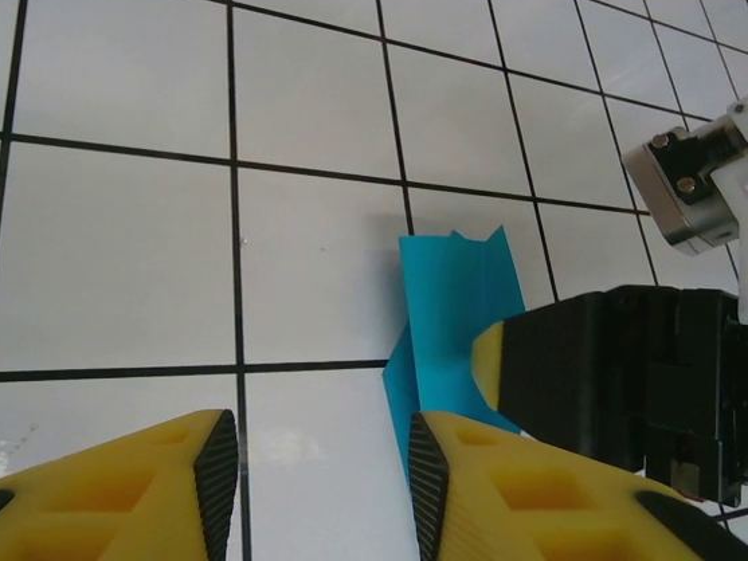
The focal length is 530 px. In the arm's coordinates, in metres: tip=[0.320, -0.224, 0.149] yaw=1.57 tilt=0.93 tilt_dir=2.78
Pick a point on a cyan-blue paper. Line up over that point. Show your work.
Cyan-blue paper: pixel (462, 289)
Where the gripper would land: (172, 445)
Offset right in the picture ≈ 0.135 m
Offset up in the picture ≈ 0.076 m
Picture right, in the arm's axes = (cos(yaw), sin(yaw)) = (cos(1.57), sin(1.57)) = (0.001, 1.000)
Picture up, in the arm's axes = (-sin(yaw), cos(yaw)) = (-1.000, 0.001)
Move = offset right · picture right + offset up · picture up = 0.135 · (0.001, 1.000) + 0.076 · (-1.000, 0.001) = (-0.076, 0.135) m
Goal = tip + move = (0.320, -0.224) + (-0.076, 0.135) = (0.244, -0.089) m
Length of the move = √((-0.076)² + 0.135²) = 0.155 m
Lined up to begin with (within 0.02 m)? 0.155 ≥ 0.02, so no
